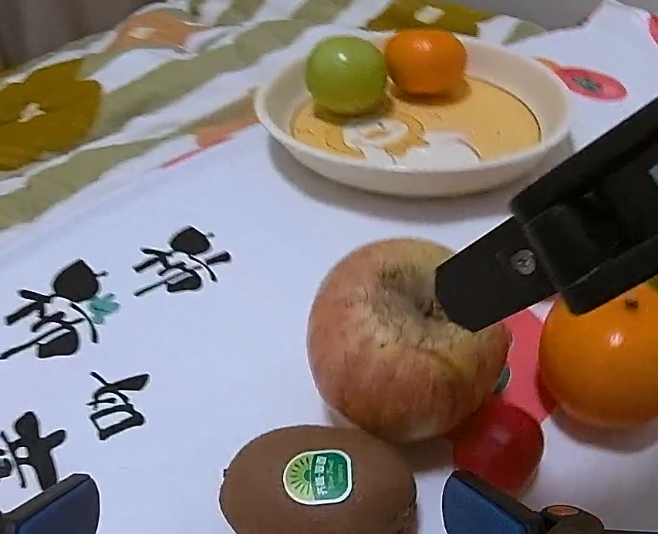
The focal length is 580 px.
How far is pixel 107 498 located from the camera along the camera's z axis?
200 mm

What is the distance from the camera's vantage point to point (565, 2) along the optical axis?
1.013m

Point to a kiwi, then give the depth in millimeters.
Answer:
(318,512), 157 millimeters

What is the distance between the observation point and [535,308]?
0.835ft

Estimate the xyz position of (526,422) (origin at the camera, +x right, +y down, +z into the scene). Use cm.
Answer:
(7.0, 5.2, 18.8)

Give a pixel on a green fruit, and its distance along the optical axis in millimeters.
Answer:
[346,75], 354 millimeters

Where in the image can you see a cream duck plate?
(503, 153)

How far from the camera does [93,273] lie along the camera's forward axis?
0.300 m

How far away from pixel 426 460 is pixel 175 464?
98 millimetres

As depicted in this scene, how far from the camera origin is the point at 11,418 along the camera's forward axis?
0.757ft

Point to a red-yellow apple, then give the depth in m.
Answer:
[395,346], 0.172 m

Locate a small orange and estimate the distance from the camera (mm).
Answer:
(426,61), 369 mm

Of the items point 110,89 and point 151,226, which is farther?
point 110,89

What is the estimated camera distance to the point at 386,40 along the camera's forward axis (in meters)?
0.421

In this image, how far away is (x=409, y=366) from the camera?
170 mm

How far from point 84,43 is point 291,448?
4.071 feet

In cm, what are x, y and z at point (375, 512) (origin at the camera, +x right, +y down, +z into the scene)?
(1.5, 7.2, 16.0)

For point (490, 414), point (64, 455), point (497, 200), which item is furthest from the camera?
point (497, 200)

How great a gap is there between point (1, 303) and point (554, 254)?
30.4 cm

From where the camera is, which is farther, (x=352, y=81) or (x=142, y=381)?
(x=352, y=81)

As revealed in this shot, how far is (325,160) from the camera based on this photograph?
0.968ft

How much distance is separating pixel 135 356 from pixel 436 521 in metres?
0.153
